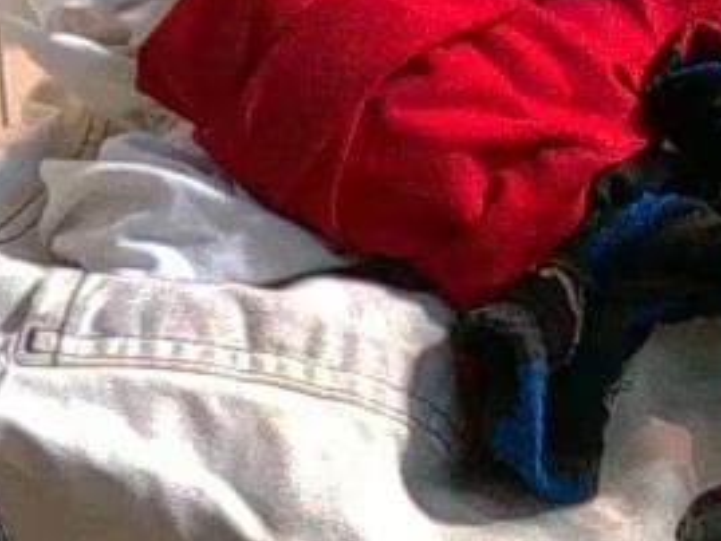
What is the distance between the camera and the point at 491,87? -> Approximately 27.6 centimetres
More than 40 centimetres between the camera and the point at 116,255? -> No
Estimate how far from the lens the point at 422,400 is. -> Approximately 25.4 centimetres
